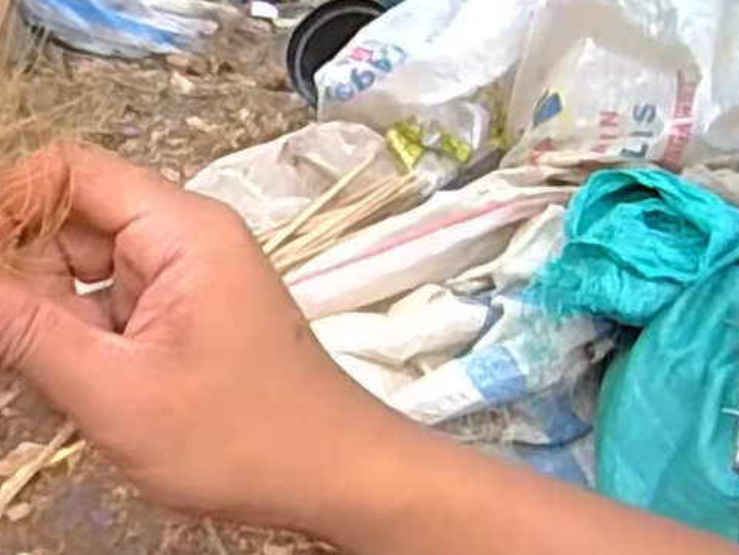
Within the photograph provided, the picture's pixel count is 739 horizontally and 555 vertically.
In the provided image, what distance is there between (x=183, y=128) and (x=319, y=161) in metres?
0.629

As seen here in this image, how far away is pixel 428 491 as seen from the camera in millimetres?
284

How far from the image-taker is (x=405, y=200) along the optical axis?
3.412 feet

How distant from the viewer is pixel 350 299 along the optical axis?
2.972 ft

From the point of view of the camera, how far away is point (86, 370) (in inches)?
10.52

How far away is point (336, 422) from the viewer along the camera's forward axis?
11.08 inches

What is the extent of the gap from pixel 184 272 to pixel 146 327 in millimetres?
20

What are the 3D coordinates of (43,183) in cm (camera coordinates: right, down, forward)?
(-9.0, -2.6, 27.1)

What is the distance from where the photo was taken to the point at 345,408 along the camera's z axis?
0.287 meters

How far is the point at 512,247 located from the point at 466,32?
29.4 cm

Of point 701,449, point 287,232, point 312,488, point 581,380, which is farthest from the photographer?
point 287,232

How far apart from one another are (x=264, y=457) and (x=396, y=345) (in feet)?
1.950

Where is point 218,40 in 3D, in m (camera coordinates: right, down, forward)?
(-0.341, -0.535, 2.176)

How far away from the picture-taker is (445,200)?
95.2 cm

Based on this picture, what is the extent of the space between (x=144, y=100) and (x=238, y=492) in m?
1.535

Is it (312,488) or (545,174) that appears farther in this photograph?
(545,174)

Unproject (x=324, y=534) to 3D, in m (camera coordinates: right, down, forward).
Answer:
(-0.013, 0.072, 0.287)

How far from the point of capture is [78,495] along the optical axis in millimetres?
1023

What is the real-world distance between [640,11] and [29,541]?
0.789 metres

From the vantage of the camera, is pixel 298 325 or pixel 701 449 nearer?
pixel 298 325

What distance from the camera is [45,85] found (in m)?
1.992

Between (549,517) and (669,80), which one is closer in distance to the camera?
(549,517)

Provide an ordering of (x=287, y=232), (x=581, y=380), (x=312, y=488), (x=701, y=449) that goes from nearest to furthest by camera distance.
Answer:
(x=312, y=488) → (x=701, y=449) → (x=581, y=380) → (x=287, y=232)
